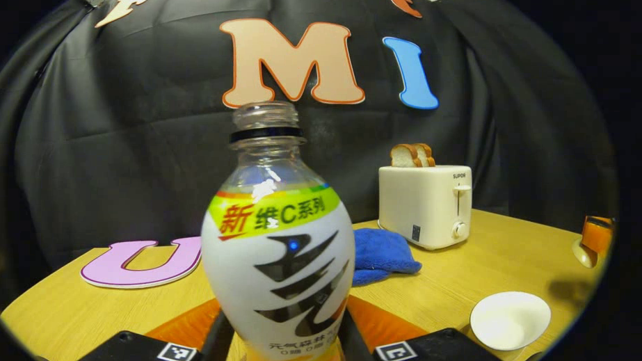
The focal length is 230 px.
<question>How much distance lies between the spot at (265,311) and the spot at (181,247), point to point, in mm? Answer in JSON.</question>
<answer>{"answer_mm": 531}</answer>
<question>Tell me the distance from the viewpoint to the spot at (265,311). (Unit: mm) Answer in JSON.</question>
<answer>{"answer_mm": 72}</answer>
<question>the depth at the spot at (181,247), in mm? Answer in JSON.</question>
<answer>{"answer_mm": 463}</answer>
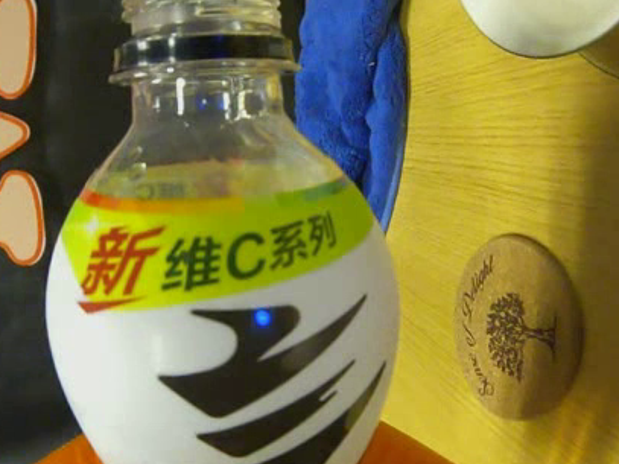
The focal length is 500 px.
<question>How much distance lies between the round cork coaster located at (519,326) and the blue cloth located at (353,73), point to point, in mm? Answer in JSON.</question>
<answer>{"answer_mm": 262}</answer>
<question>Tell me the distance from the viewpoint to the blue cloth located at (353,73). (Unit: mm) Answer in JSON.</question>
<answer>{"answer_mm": 384}</answer>
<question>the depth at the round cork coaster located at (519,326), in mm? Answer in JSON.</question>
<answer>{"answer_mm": 239}</answer>
